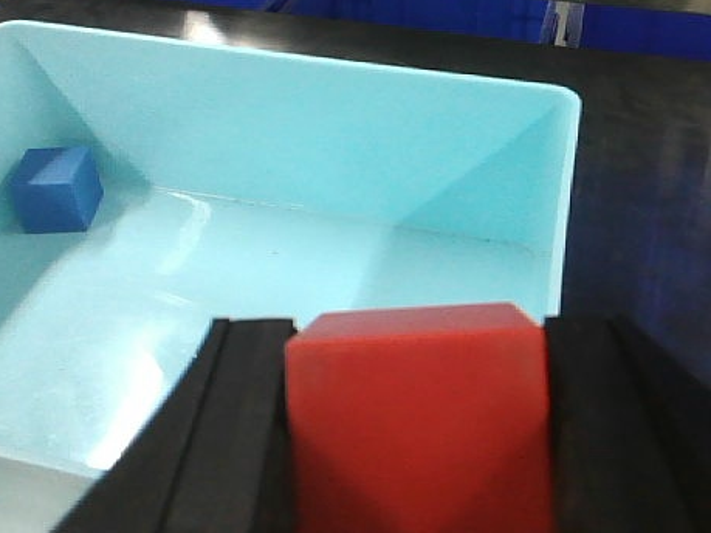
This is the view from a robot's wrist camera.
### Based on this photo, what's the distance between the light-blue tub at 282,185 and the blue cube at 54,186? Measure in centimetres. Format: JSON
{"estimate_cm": 12.0}

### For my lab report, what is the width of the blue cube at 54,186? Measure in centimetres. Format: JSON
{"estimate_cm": 4.8}

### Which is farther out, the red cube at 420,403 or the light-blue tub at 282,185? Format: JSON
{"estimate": "light-blue tub"}

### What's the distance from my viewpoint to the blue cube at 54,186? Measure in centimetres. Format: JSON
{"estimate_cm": 41.1}

